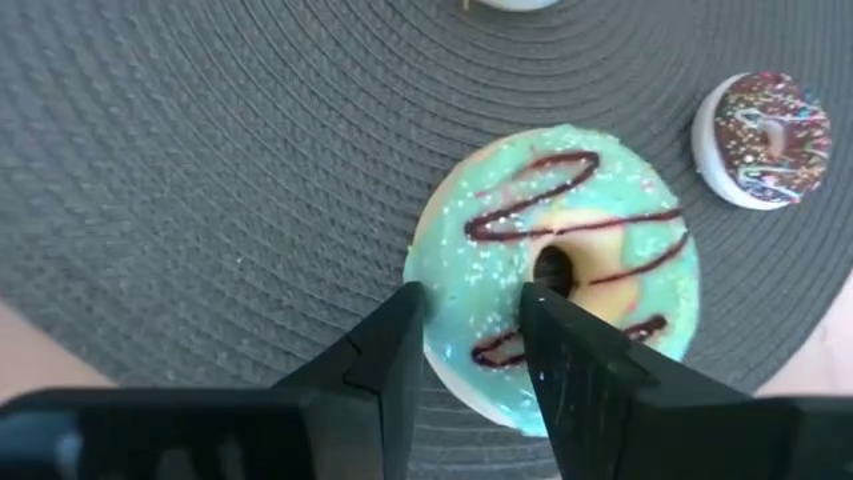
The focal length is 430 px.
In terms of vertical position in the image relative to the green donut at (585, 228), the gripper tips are further down.
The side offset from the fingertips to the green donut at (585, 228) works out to 0.029 m right.
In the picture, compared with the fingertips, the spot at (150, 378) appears lower.
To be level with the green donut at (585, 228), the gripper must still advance 0.008 m.
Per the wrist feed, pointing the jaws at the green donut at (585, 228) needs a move up.
